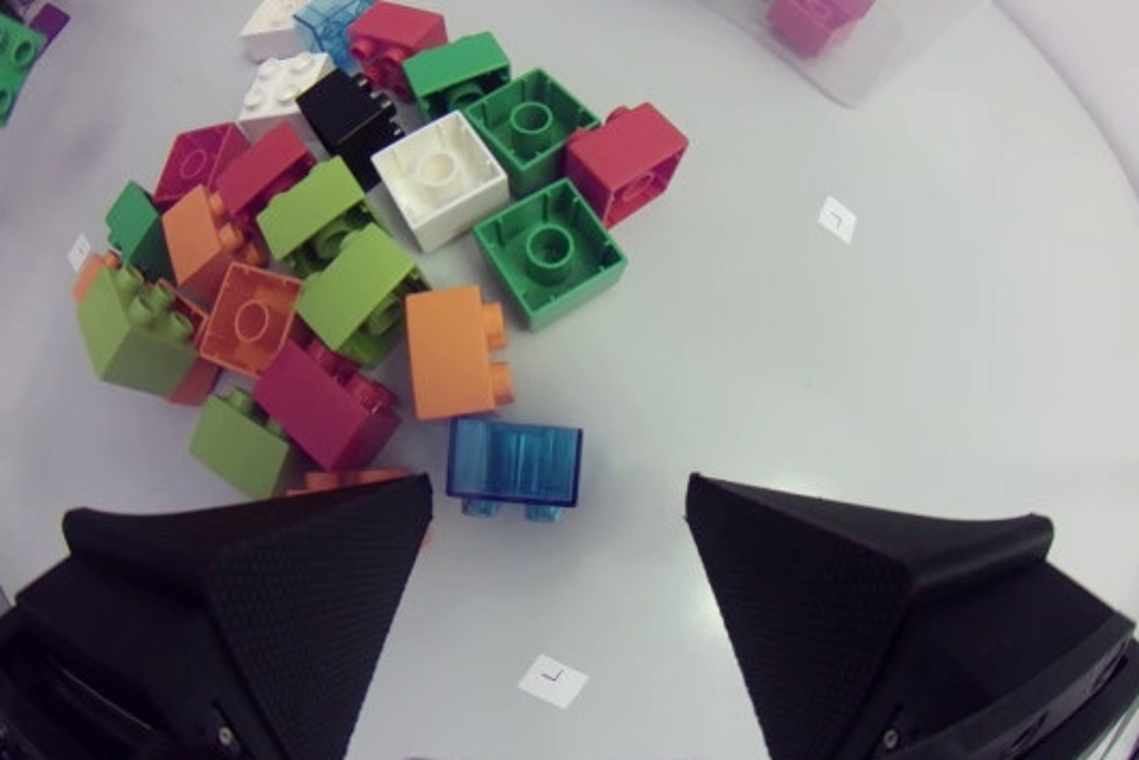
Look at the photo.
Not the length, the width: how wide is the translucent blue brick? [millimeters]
18 millimeters.
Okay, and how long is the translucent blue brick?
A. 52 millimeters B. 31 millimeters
B
